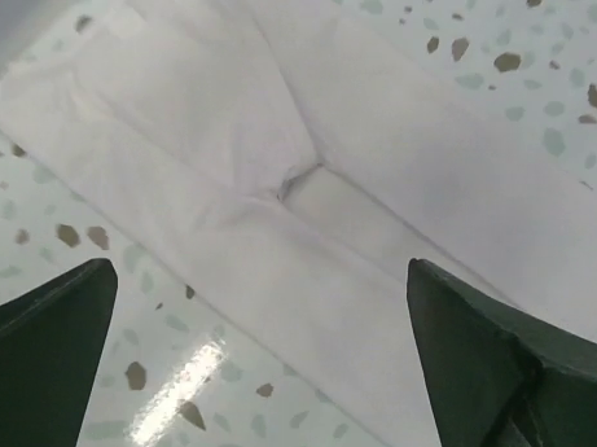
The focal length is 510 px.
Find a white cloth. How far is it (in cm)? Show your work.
Location: (236, 122)
Edges: (257, 338), (449, 93)
Size in the image = √((449 - 257)² + (338 - 93)²) = 311 px
Physical size ≈ 23.0 cm
Distance = focal length × physical size / size in the image = 510 × 23.0 / 311 = 37.7 cm
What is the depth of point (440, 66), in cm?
38.7
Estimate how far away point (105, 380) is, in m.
0.343
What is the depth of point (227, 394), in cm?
34.0
